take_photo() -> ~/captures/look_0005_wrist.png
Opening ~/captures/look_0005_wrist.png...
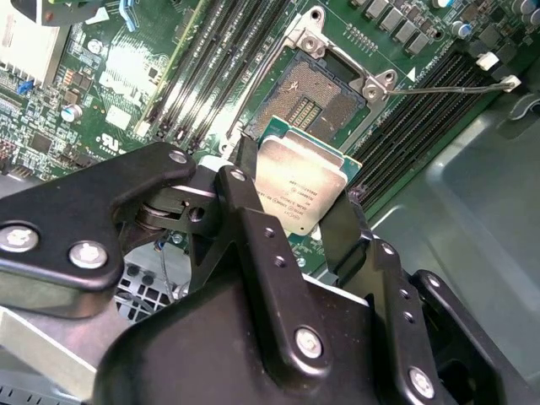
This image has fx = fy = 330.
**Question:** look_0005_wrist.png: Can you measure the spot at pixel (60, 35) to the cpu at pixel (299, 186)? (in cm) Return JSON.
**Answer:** {"answer_cm": 15.4}

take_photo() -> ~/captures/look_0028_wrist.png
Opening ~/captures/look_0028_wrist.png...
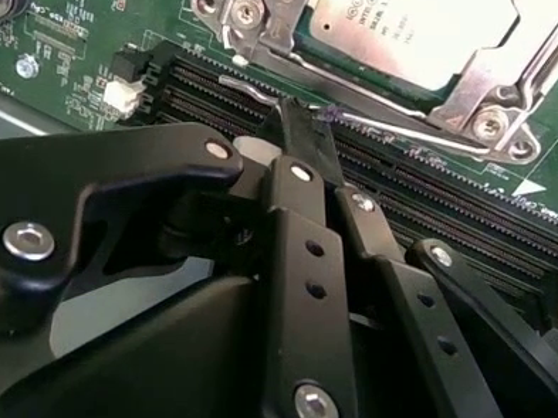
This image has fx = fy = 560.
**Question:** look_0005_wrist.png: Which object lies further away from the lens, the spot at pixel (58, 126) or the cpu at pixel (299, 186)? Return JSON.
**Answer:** {"answer": "spot at pixel (58, 126)"}

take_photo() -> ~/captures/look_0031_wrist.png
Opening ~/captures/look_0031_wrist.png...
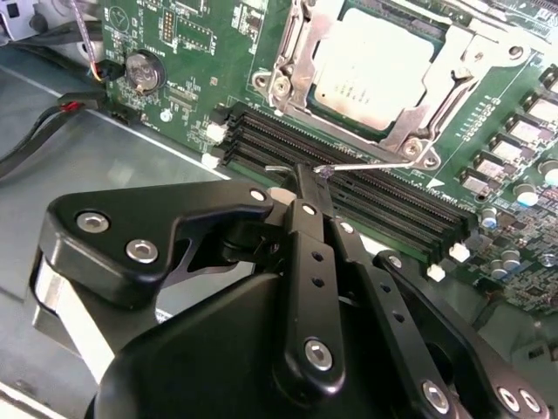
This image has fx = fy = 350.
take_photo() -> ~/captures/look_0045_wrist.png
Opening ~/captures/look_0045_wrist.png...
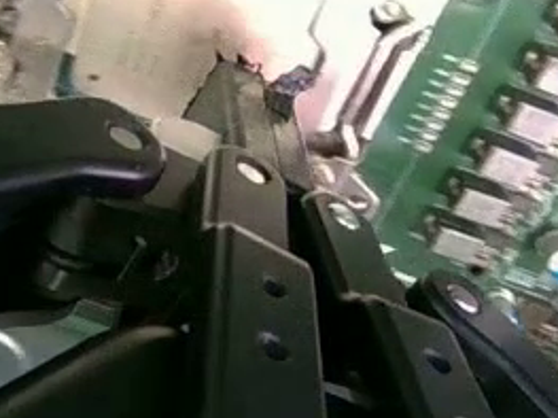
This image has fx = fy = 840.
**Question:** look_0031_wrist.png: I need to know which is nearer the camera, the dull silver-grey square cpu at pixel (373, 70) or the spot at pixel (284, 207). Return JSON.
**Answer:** {"answer": "spot at pixel (284, 207)"}

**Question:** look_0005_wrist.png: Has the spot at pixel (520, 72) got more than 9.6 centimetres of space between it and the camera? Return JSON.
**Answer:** {"answer": true}

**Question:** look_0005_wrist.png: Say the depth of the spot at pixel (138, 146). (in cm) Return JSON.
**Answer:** {"answer_cm": 22.0}

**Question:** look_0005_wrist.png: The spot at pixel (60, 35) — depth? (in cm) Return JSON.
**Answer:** {"answer_cm": 17.8}

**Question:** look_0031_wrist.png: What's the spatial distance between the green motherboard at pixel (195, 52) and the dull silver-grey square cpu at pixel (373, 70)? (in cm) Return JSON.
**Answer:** {"answer_cm": 9.2}

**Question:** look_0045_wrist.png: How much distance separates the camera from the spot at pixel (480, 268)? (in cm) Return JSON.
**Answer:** {"answer_cm": 19.4}

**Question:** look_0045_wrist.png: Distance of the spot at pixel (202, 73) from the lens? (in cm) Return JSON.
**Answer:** {"answer_cm": 16.1}

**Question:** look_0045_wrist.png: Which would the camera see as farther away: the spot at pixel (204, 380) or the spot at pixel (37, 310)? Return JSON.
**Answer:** {"answer": "spot at pixel (37, 310)"}

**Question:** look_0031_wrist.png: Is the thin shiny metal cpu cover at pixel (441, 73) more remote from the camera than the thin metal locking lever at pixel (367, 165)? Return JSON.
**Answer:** {"answer": false}

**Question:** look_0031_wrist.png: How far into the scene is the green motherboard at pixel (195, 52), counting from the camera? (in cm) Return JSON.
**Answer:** {"answer_cm": 17.9}

